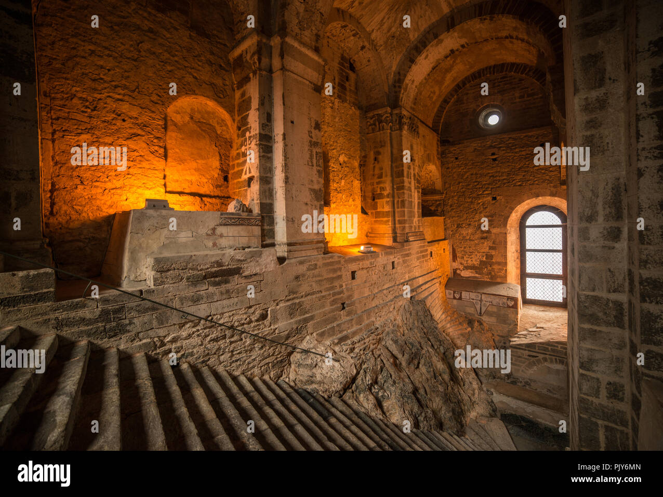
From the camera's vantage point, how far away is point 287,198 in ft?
14.7

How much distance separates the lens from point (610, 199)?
2688 millimetres

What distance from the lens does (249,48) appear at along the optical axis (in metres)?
4.57

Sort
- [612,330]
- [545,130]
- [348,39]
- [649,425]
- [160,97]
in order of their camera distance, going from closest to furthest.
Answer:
1. [649,425]
2. [612,330]
3. [160,97]
4. [348,39]
5. [545,130]

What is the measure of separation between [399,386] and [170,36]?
22.9 feet

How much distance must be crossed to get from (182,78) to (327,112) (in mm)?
3477

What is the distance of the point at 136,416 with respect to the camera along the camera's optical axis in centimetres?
225

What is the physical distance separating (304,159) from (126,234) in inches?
111

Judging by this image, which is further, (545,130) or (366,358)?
(545,130)

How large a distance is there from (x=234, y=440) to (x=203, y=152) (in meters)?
4.70

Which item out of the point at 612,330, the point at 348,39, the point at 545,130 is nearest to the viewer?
the point at 612,330

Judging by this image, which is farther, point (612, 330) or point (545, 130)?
point (545, 130)

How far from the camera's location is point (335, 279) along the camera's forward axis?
5.17 m

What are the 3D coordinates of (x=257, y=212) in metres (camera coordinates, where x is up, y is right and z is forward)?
(0.56, -1.14, 4.39)

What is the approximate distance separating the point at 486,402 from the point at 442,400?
139cm

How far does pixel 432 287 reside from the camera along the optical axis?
8.82m

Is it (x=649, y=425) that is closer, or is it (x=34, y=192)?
(x=649, y=425)

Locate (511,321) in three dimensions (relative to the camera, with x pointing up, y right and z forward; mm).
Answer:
(-2062, 5083, 8062)

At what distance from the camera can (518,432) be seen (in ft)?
17.1

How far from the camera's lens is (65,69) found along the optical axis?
379 cm

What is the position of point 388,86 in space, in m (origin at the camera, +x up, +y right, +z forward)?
(4.46, 1.57, 7.83)

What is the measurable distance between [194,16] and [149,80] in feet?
5.24

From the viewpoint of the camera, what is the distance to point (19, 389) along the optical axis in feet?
6.14
